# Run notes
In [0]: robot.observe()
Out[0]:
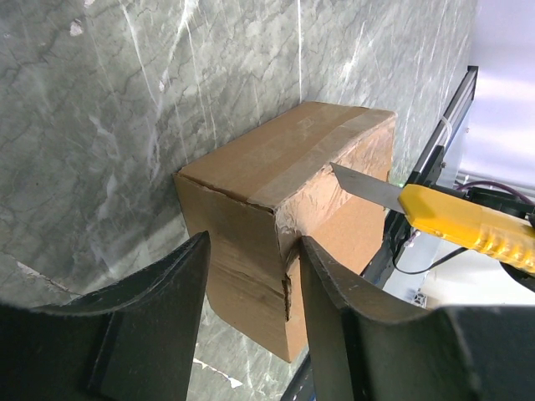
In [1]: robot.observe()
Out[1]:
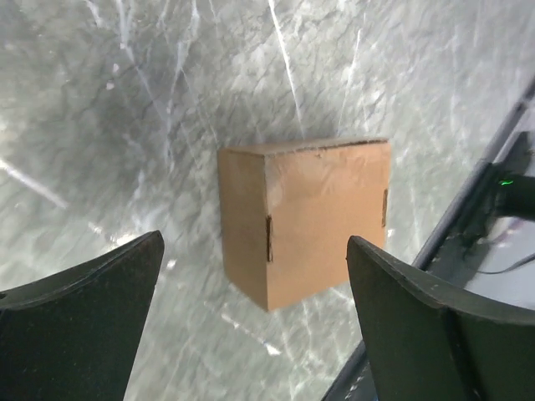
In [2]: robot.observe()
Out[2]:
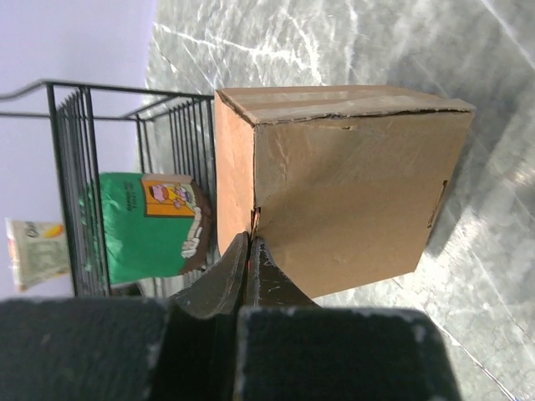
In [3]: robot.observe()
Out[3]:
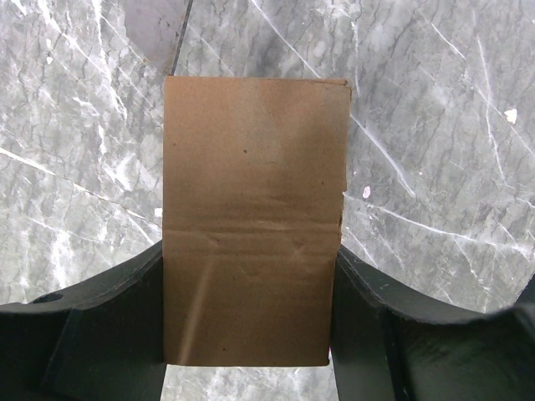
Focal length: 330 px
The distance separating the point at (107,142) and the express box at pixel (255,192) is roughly 0.15 m.
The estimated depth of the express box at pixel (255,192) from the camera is 0.11 m.
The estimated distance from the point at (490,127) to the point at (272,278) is 0.19 m.
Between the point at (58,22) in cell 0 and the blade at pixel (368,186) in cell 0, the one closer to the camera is the point at (58,22) in cell 0.
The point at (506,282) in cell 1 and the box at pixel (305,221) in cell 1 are 0.59 m apart.
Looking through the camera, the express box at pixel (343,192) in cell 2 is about 0.15 m away.
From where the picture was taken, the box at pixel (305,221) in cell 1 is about 0.21 m away.
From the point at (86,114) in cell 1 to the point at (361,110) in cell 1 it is 0.22 m.
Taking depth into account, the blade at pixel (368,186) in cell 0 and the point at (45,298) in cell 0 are 0.13 m apart.
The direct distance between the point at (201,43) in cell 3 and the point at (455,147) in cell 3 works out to 0.18 m.
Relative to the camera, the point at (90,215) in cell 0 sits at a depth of 0.13 m.
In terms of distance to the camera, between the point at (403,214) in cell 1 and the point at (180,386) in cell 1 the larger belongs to the point at (403,214) in cell 1.
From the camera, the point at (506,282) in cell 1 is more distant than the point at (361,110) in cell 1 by 0.30 m.
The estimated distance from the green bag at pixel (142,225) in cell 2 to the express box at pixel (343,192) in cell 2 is 0.25 m.
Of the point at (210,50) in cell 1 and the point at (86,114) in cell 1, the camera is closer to the point at (86,114) in cell 1.
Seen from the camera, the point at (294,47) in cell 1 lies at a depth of 0.25 m.
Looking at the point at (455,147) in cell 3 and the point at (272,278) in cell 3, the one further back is the point at (455,147) in cell 3.
